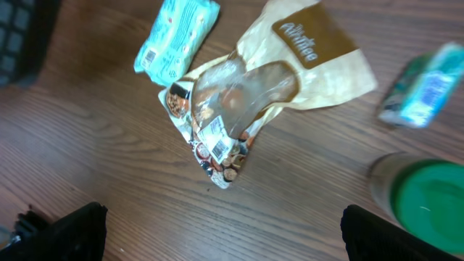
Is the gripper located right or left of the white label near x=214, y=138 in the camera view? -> right
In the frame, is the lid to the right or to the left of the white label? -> right
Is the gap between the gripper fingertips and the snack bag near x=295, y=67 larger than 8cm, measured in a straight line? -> Yes
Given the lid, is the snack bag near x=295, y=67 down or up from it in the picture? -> up
